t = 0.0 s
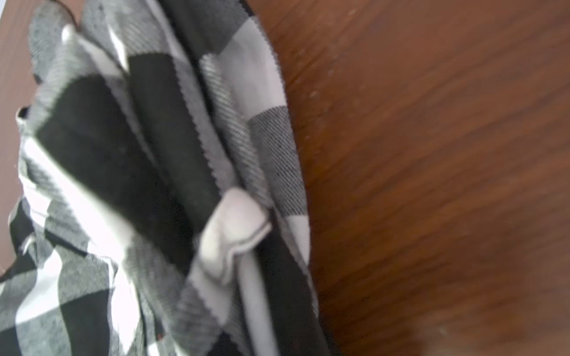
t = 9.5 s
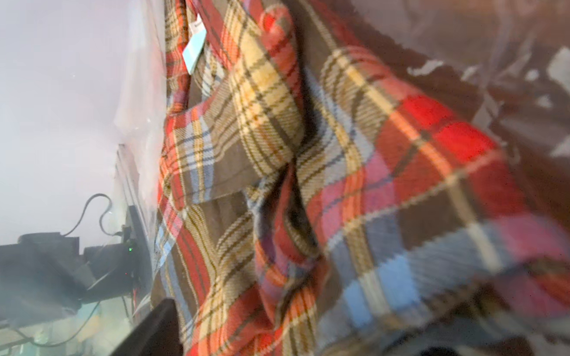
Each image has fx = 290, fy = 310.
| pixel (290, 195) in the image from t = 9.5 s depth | 5 inches |
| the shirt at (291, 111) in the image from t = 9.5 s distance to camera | 4 inches |
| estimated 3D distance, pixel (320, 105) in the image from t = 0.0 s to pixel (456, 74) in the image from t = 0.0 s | 2 inches |
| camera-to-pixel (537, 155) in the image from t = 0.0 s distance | 4 inches |
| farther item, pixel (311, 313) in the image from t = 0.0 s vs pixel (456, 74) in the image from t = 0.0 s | pixel (456, 74) in the image from t = 0.0 s |
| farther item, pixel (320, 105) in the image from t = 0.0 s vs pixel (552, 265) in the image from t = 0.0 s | pixel (320, 105) in the image from t = 0.0 s |
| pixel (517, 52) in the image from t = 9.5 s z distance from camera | 3 inches |
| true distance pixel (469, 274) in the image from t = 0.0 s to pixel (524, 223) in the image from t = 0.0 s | 1 inch |
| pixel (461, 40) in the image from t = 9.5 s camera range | 4 inches |
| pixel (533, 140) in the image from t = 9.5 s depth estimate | 3 inches |
